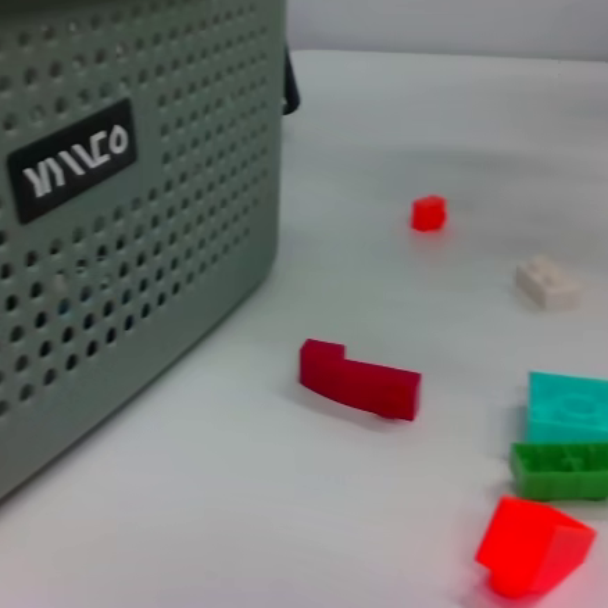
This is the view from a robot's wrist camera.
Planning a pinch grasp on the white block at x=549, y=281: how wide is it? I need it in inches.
0.8 inches wide.
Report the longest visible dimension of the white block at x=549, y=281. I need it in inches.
It comes to about 1.3 inches.
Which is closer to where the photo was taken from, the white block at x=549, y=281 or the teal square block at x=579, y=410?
Pretty sure it's the teal square block.
